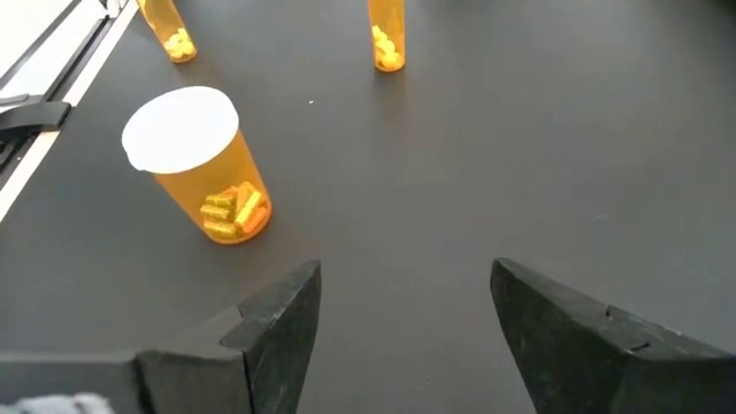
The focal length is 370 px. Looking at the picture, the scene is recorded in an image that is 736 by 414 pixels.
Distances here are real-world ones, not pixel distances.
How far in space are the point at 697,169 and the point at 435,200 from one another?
0.139 meters

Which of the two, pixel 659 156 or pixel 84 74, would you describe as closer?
pixel 659 156

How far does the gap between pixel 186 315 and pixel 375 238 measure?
3.77 inches

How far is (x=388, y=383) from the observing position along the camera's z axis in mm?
148

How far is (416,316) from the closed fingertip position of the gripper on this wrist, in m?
0.062

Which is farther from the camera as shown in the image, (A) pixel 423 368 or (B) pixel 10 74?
(B) pixel 10 74

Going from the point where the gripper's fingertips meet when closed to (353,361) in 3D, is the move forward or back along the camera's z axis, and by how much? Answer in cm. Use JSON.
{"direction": "forward", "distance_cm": 4.5}

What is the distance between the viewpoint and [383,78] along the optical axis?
0.262 meters

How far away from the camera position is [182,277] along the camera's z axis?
18.4cm

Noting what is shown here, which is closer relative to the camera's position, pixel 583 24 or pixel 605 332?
pixel 605 332

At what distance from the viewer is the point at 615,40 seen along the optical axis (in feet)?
0.867

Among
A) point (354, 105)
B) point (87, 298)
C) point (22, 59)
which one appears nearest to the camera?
point (87, 298)

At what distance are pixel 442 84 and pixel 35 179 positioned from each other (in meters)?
0.270

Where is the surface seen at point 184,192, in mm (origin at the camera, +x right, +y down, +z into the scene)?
(-78, -7, 156)

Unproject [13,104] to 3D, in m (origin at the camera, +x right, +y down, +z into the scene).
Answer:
(-0.276, -0.081, 0.286)

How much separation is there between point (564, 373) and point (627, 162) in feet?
0.569

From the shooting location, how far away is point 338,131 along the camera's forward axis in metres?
0.235

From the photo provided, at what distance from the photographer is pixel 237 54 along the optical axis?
29.5cm

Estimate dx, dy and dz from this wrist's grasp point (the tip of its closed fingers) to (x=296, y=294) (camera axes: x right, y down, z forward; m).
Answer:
(-0.026, 0.000, -0.030)

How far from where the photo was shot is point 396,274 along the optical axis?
17.5 centimetres

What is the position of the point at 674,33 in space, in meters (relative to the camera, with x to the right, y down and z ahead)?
(0.218, -0.125, 0.263)

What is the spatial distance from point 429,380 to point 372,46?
238 mm

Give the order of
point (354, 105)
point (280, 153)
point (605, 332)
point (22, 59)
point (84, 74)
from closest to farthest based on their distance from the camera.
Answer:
point (605, 332) → point (280, 153) → point (354, 105) → point (84, 74) → point (22, 59)

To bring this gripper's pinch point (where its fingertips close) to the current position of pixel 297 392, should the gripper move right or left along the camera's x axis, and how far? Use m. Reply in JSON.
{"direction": "left", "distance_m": 0.027}

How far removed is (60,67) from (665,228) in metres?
0.444

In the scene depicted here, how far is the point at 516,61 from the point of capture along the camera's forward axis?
26.0 cm

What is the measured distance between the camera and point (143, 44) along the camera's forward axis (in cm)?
31.9
